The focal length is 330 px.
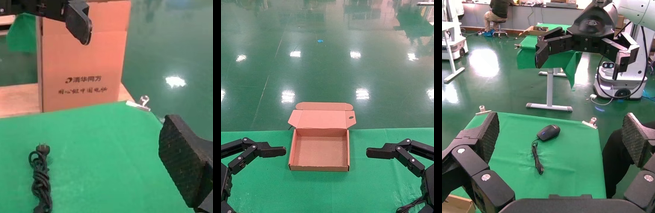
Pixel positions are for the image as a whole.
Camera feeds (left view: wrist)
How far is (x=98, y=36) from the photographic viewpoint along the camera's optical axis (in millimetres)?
1431

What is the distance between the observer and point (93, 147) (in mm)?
859

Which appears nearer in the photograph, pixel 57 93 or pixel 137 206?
pixel 137 206

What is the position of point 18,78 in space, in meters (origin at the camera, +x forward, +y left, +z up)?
(2.263, 0.630, 0.205)

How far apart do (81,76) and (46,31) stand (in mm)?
278

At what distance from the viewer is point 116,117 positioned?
3.203 feet

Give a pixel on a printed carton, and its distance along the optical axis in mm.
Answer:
(84, 54), 1465 mm

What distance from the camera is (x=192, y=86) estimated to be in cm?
228.2

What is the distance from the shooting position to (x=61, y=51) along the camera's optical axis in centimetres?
142.9

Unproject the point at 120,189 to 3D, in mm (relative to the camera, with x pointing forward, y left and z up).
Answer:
(752, -28, -186)

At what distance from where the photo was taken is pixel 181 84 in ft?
7.534

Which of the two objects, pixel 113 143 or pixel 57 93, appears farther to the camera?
pixel 57 93

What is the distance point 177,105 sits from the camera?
2.085 metres

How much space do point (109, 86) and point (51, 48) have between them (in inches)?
13.97

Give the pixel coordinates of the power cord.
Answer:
[40,184]

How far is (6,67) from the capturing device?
2378mm

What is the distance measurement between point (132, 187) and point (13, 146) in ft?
1.028

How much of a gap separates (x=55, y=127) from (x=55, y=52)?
1.968 ft
